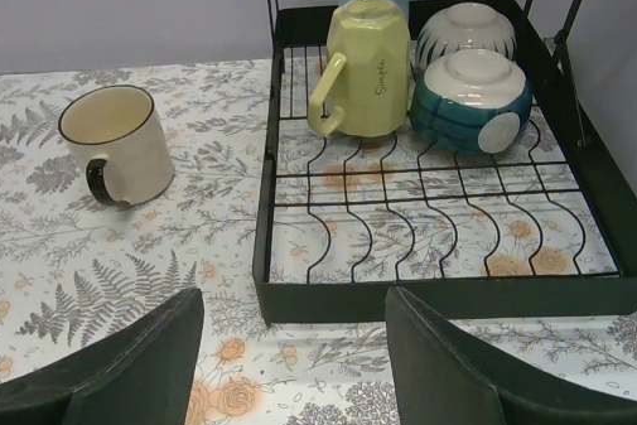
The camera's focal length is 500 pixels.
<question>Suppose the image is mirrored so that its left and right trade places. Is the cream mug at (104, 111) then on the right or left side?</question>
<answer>Right</answer>
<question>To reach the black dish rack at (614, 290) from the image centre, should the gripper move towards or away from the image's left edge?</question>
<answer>Away from</answer>
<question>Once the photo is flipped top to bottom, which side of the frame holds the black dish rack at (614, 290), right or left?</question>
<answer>Right</answer>
